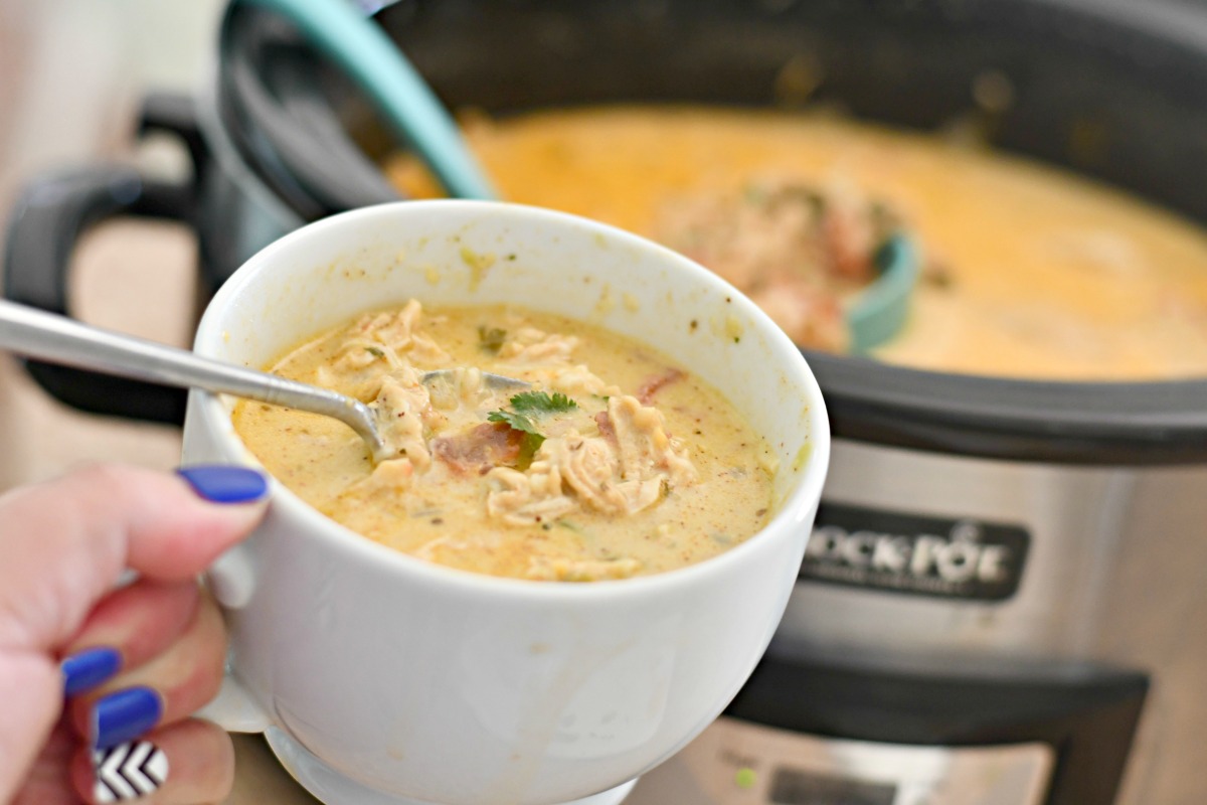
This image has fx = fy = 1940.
Question: between the mug rim and the teal ladle seen at 883,296 which is further from camera
Answer: the teal ladle

Question: Distance, the mug rim seen at 484,581 to the point at 1151,513? I need it in centimeters.
Answer: approx. 28.5 cm

Question: Is the point at 1071,20 in front of the mug handle seen at 233,597, as seen from the camera? Answer yes or no.
Answer: no

Question: distance camera the point at 565,535
I need it in centimeters.
Answer: approx. 35.2 cm

Question: What's the depth to the point at 1151,513? I need it in centimeters.
Answer: approx. 53.9 cm

Question: Need depth of the point at 661,23 from the camera. I need it in centimeters.
Answer: approx. 86.6 cm

Question: I'm wondering how far the mug handle seen at 233,597 is from the point at 661,23. I need it in centimeters.
Answer: approx. 57.5 cm

